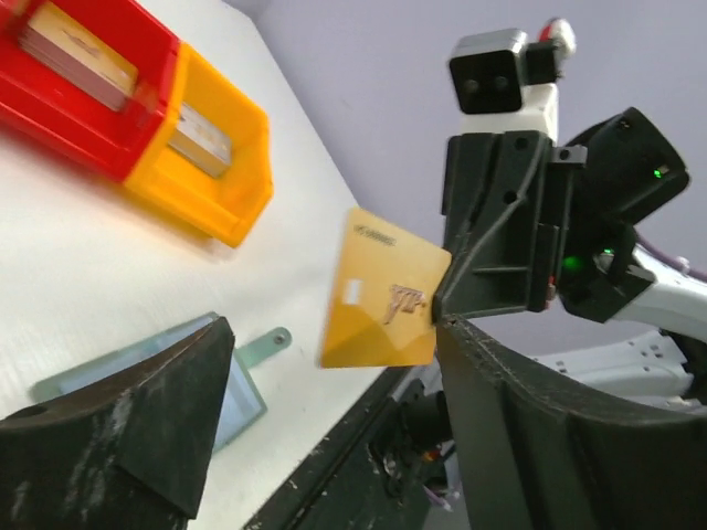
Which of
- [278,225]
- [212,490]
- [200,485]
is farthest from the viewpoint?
[278,225]

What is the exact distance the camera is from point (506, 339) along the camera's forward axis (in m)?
0.81

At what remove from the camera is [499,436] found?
0.09 meters

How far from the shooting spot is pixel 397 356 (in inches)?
6.85

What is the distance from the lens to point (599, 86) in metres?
0.67

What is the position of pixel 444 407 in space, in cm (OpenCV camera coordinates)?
(11.0, 17.1, 53.7)

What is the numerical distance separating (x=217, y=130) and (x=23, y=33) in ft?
0.62

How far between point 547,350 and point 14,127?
80.1cm

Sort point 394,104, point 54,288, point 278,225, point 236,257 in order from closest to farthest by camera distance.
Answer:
point 54,288 < point 236,257 < point 278,225 < point 394,104

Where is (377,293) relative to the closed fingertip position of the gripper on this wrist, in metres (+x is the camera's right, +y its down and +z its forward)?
(0.014, -0.011, 0.008)

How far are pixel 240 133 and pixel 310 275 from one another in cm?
19.7

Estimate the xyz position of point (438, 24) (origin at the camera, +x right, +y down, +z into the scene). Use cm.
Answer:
(14.3, -43.1, 75.3)

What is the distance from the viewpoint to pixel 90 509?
7.0 cm

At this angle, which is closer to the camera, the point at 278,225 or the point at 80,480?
the point at 80,480

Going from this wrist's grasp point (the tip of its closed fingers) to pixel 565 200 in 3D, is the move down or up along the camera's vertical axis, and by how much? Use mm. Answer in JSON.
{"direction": "up", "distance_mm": 59}

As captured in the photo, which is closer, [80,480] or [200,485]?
[80,480]

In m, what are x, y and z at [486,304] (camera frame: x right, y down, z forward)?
(0.070, 0.018, 0.231)

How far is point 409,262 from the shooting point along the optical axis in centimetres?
17.2

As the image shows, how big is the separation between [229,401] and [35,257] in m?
0.17

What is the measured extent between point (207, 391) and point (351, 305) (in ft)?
0.17

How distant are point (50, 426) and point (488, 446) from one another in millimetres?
83

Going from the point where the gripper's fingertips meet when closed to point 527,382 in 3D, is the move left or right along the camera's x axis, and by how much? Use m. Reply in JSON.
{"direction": "right", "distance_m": 0.040}

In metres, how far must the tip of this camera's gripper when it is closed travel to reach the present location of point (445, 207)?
0.13

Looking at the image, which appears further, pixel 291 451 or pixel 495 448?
pixel 291 451

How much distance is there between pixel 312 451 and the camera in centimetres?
42.2

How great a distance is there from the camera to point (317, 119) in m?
0.87

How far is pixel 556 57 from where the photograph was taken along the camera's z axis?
24.5 centimetres
